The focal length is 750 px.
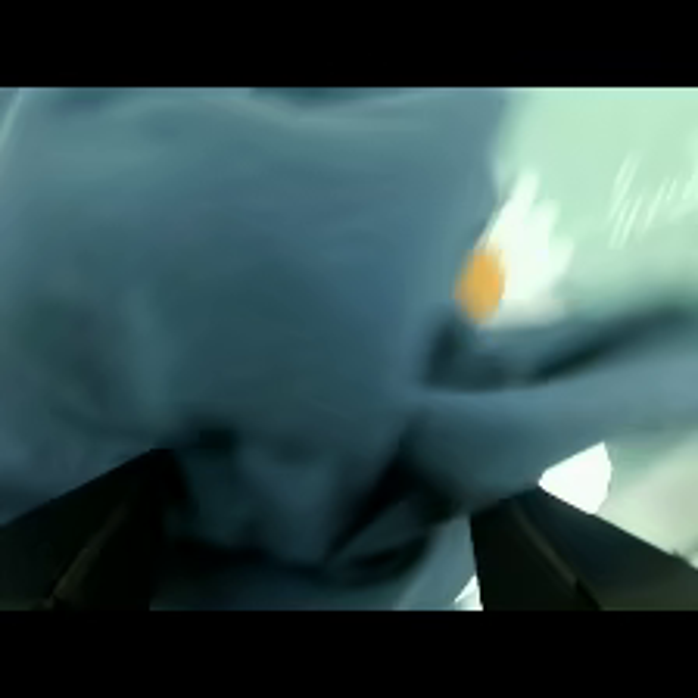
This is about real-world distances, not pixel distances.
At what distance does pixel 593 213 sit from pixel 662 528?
0.534 feet

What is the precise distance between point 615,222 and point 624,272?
0.025m

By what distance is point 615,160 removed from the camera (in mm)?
373

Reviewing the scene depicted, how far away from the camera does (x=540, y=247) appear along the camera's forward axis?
35.0 cm

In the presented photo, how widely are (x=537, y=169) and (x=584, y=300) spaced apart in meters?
0.067

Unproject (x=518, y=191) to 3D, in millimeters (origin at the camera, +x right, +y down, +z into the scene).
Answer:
(89, -78, 344)

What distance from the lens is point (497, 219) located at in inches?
13.27

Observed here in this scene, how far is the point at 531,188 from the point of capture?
347 mm

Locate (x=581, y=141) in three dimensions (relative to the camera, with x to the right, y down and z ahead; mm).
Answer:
(124, -107, 363)

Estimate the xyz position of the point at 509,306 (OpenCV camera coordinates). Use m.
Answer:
(0.083, -0.025, 0.339)

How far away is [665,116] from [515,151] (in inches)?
4.22

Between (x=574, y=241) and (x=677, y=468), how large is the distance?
0.431 feet

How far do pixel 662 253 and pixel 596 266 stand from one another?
0.048 metres

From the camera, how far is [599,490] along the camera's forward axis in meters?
0.360

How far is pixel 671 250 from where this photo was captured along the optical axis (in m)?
0.390

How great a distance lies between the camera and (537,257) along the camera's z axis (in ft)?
1.144

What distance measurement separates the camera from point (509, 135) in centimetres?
34.2

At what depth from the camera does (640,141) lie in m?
0.382
